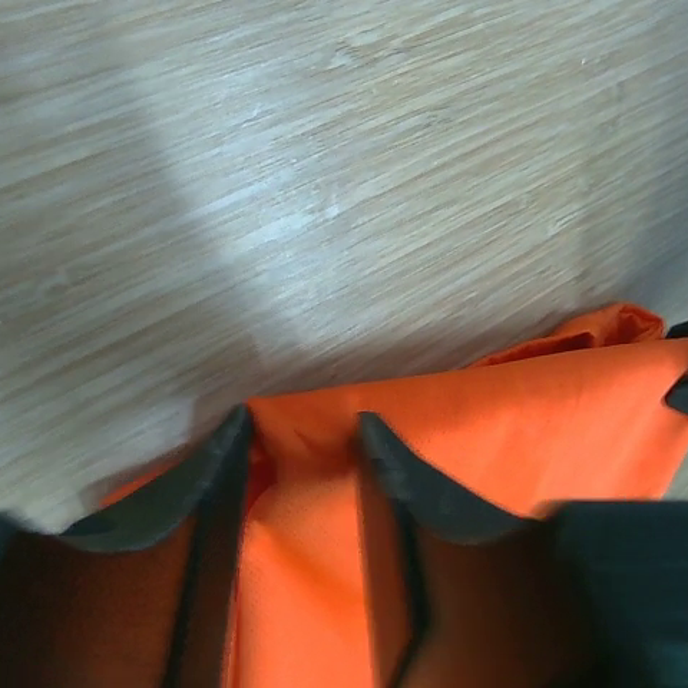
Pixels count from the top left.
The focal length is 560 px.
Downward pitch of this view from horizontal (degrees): 49
